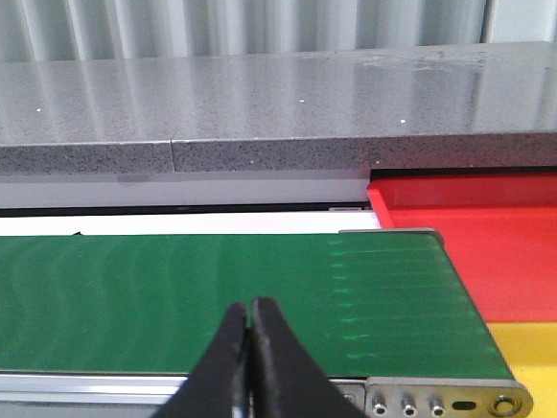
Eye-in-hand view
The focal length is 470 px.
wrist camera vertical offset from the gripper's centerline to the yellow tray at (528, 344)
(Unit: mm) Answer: 128 mm down
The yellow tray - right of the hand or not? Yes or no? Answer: Yes
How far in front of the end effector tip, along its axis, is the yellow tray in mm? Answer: Roughly 167 mm
